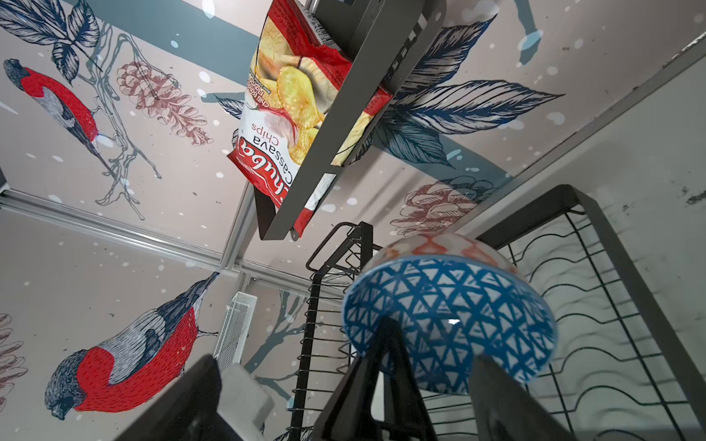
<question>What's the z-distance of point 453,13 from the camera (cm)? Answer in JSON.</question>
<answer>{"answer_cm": 36.6}</answer>
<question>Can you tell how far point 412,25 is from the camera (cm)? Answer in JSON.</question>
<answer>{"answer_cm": 23.2}</answer>
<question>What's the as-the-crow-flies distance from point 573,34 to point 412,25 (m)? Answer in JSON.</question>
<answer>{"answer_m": 0.287}</answer>
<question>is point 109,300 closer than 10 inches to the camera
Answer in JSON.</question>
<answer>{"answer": false}</answer>
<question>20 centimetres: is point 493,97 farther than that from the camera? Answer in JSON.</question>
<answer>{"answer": true}</answer>
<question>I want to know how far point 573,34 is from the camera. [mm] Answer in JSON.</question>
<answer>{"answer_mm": 373}</answer>
